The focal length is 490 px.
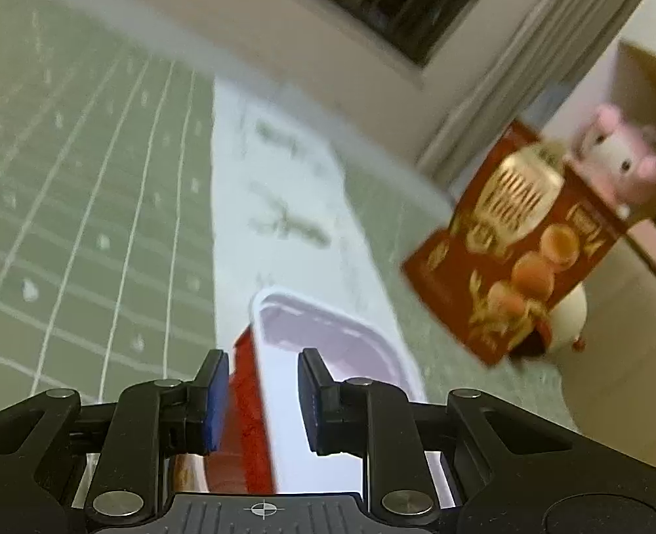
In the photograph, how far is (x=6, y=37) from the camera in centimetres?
54.5

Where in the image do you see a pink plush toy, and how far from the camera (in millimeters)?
(620, 150), 1389 millimeters

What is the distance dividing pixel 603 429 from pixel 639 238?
46.4 cm

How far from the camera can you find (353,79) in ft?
7.152

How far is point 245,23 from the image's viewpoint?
1956 millimetres

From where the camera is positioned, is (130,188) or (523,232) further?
(523,232)

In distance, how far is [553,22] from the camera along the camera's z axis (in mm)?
1958

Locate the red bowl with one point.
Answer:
[248,431]

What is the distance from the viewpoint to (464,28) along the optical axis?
6.875ft

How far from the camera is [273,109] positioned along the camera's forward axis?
1.052 metres

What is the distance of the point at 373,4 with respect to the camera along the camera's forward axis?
2.070 meters

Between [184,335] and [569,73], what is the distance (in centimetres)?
237.9

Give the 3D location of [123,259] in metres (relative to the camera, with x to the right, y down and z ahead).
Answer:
(-0.186, -0.006, 0.421)

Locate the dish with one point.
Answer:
(326,333)

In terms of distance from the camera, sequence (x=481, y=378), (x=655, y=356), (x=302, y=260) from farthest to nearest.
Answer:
(x=655, y=356), (x=481, y=378), (x=302, y=260)

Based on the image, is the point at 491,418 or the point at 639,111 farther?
the point at 639,111

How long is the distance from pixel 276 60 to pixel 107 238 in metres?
1.883

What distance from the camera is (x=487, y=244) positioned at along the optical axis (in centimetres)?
79.5

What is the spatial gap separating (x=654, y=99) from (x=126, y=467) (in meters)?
1.992

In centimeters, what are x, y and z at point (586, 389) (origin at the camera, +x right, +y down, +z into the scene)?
(56.3, 26.3, 93.0)
